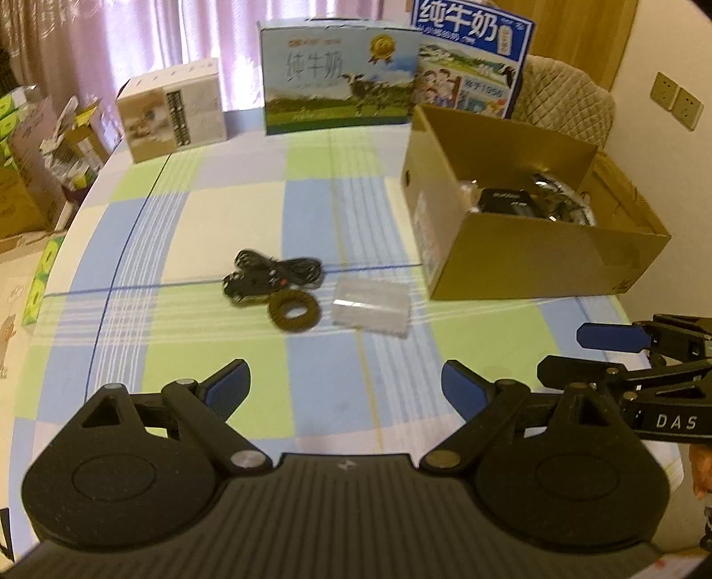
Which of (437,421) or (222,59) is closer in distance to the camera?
(437,421)

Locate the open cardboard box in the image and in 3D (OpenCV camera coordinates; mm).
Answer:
(525, 263), at (182, -21, 305)

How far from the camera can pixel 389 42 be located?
45.3cm

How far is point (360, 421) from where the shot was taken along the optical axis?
27.2cm

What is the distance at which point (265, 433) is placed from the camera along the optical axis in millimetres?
259

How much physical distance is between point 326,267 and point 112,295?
10.41 inches

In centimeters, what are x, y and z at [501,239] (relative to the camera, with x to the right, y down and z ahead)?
(13.9, -4.0, 27.5)

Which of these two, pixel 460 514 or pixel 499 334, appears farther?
pixel 499 334

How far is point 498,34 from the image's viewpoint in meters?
0.428

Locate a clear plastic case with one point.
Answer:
[372,307]

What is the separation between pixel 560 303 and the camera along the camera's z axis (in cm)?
36.3

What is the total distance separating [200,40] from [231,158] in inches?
42.79

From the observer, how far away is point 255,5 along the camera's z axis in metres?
0.976

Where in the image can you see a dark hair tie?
[293, 312]

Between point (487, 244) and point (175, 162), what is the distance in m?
0.500

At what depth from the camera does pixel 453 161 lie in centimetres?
44.6

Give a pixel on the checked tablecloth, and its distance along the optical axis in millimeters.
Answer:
(187,267), 361 millimeters

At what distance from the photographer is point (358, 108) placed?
0.551m

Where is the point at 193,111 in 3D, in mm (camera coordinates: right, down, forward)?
(-258, -290, 459)

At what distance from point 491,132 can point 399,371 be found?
34.7 centimetres

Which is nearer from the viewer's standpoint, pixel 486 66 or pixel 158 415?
pixel 158 415

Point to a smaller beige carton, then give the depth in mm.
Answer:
(174, 112), 444 mm
